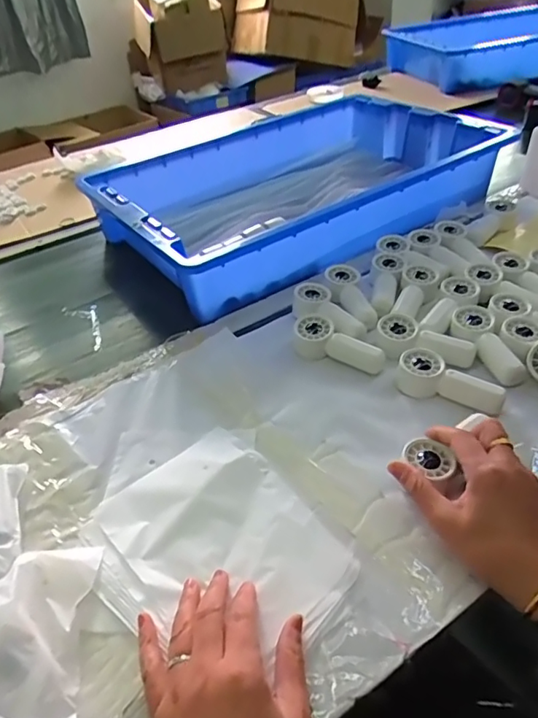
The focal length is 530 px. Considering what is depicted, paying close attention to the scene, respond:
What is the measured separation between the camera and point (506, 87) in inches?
56.52

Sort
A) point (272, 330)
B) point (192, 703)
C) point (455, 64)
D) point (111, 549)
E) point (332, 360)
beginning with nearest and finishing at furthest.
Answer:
1. point (192, 703)
2. point (111, 549)
3. point (332, 360)
4. point (272, 330)
5. point (455, 64)

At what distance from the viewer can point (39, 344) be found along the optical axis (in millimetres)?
735

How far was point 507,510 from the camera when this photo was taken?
1.319 feet

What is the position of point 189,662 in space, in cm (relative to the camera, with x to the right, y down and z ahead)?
(-5.1, 19.5, 34.2)

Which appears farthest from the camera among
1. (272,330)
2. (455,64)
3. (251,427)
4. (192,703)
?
(455,64)

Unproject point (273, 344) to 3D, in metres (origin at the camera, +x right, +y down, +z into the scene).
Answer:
(0.005, -0.019, 0.662)

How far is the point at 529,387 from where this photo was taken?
56.5 cm

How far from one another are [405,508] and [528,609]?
12.0 centimetres

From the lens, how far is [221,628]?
1.175 ft

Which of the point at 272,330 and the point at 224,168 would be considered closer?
the point at 272,330

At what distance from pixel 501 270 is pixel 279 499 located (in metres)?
0.432

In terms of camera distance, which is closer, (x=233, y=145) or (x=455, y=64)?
(x=233, y=145)

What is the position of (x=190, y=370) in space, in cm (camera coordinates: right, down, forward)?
(-9.3, 1.3, 63.0)

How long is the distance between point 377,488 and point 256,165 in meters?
0.799

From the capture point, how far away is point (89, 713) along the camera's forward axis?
1.194 ft

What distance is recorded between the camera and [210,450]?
1.706 ft

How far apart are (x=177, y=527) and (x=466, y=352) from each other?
360 millimetres

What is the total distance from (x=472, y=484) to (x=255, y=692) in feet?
0.716

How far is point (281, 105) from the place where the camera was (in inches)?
59.98

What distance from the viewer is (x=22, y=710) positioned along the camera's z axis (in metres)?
0.342

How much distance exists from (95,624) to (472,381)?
0.413 meters

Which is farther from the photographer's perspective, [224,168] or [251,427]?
[224,168]
